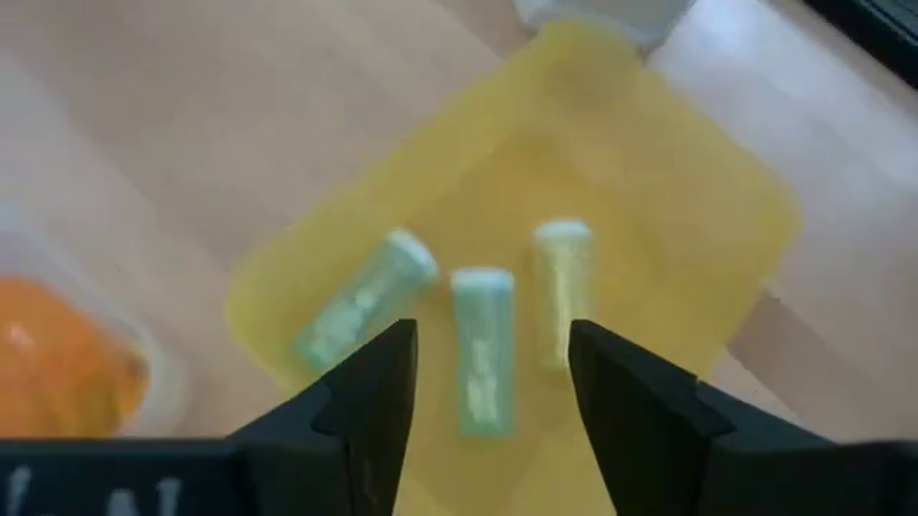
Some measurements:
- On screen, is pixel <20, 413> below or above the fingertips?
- Below.
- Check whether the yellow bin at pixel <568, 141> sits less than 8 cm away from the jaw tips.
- No.
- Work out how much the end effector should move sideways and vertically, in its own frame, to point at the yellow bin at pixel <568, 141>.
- 5.1 cm right, then 2.7 cm up.
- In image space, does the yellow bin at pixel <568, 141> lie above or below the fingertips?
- Above.
